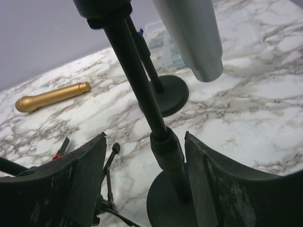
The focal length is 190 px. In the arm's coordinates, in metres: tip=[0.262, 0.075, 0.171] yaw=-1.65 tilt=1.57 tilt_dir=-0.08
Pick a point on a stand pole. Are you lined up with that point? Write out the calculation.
Stand pole: pixel (139, 92)
Spot straight below the gripper: (151, 148)
Offset right in the image ≈ 0.013 m (as if seen from straight overhead; perspective puts the point's pixel left of the landing spot)
Offset up in the image ≈ 0.007 m
Image right, in the arm's axes = (cos(yaw), sin(yaw)) = (cos(-1.65), sin(-1.65)) = (-0.079, -0.997)
Image up, in the arm's axes = (-sin(yaw), cos(yaw)) = (0.997, -0.079)
Move = offset right * image right + offset up * image up = 0.013 * (-0.079, -0.997) + 0.007 * (0.997, -0.079) = (0.006, -0.014) m
Goal = tip + move = (0.262, 0.075) + (0.006, -0.014) = (0.268, 0.061) m
Length of the move = sqrt(0.006^2 + (-0.014)^2) = 0.015 m
Lined up (within 0.02 m)? 0.015 < 0.02, so yes
